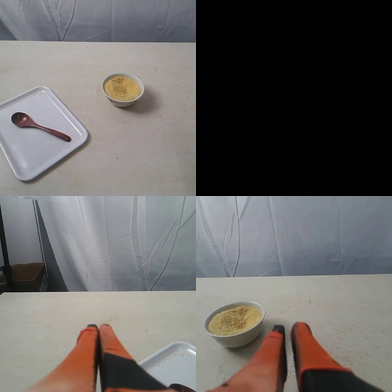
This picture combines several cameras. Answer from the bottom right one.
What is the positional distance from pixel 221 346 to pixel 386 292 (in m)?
0.44

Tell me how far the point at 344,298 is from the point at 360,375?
0.805 feet

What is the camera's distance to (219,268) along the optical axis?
0.92m

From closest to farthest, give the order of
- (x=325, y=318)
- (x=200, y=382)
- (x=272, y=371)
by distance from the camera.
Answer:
1. (x=272, y=371)
2. (x=200, y=382)
3. (x=325, y=318)

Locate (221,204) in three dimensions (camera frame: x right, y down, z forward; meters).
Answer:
(-0.279, -0.344, 0.757)

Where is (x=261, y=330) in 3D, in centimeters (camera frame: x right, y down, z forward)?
(-7.0, 7.7, 43.1)

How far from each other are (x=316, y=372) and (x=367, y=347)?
34.8cm

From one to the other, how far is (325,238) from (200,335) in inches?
20.78

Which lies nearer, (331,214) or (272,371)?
(272,371)

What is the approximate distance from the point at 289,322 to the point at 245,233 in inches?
19.01

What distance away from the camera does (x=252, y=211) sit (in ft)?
2.45

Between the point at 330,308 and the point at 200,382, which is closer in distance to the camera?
the point at 200,382

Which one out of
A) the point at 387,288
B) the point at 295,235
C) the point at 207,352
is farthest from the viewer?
the point at 295,235

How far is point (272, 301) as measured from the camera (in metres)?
0.57

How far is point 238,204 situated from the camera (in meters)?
0.75

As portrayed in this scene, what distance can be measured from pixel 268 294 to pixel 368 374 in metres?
0.36

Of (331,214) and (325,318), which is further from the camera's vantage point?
(331,214)

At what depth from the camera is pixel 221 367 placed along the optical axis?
14.86 inches

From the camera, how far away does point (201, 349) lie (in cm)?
42.5

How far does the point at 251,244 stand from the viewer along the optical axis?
32.19 inches

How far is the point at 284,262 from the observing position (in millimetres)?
827

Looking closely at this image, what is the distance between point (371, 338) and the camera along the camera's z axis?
1.334 feet

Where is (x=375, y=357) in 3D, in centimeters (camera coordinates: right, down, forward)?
(14.3, 11.1, 36.7)
